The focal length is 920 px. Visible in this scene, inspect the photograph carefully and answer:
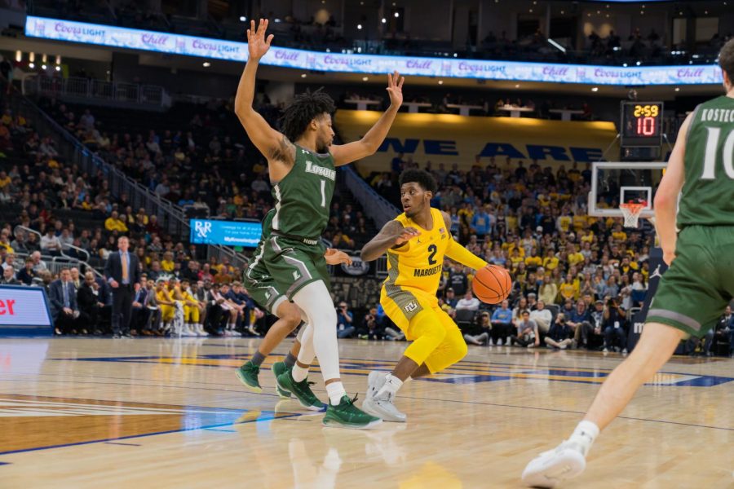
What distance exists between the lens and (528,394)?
8531 mm

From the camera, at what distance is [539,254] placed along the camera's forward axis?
90.0ft

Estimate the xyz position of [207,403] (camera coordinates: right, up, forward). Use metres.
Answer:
(-1.17, -1.17, 6.71)

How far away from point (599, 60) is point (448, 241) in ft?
103

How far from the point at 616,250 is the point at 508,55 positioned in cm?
1324

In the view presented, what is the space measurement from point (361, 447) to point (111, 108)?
30639 millimetres

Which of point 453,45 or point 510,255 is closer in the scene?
point 510,255

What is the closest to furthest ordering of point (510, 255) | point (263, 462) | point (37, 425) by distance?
1. point (263, 462)
2. point (37, 425)
3. point (510, 255)

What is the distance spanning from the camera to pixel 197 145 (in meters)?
33.2

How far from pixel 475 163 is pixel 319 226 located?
101 ft

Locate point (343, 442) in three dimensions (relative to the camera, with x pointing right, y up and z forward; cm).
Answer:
(-13, -111, 514)

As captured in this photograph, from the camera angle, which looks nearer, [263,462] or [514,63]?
[263,462]

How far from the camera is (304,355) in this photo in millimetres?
6703

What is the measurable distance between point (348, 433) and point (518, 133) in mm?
34769

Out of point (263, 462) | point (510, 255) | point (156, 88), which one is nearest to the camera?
point (263, 462)

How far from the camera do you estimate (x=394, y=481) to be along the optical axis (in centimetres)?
399

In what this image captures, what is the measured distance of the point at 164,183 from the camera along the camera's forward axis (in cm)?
2875

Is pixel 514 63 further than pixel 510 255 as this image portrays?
Yes

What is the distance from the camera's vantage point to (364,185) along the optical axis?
32.1 metres

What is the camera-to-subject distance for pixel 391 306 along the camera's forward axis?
711 centimetres

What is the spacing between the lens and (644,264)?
961 inches

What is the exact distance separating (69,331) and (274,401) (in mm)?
12833

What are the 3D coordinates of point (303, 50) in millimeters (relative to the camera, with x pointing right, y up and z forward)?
(-2444, 7491, 35469)
